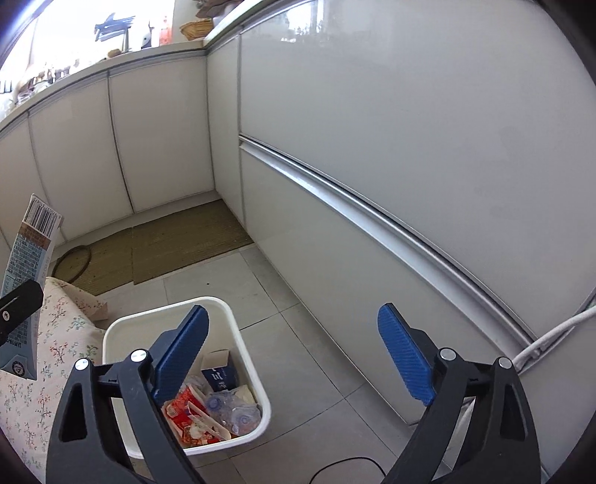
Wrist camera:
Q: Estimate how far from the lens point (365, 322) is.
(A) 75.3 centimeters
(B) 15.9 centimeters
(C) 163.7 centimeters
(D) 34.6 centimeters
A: D
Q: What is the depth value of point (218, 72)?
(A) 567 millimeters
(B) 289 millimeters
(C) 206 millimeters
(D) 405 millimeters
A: A
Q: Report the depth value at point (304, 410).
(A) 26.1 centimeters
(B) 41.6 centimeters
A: B
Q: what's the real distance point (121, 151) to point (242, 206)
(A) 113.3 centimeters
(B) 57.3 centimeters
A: B
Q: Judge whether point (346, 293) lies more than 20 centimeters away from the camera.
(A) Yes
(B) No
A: A
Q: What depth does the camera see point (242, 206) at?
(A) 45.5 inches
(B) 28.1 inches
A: B
